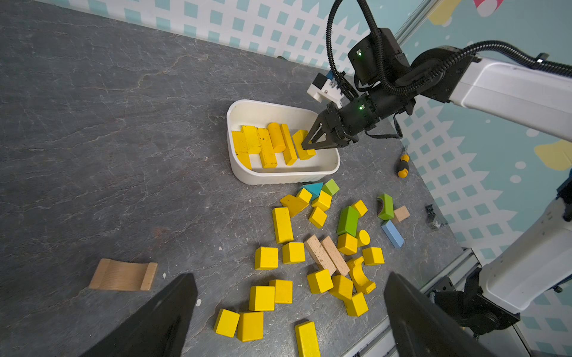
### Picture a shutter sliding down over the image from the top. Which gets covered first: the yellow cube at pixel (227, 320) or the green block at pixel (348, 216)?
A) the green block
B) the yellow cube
A) the green block

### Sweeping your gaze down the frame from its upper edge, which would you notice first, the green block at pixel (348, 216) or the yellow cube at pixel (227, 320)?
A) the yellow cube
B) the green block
B) the green block

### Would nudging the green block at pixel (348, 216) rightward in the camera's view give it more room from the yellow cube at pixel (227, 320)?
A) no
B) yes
B) yes

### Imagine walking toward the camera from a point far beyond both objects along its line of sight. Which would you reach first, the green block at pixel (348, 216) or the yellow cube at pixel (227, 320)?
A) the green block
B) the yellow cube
A) the green block

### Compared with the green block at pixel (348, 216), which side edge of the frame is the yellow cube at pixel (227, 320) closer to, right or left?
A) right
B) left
B) left

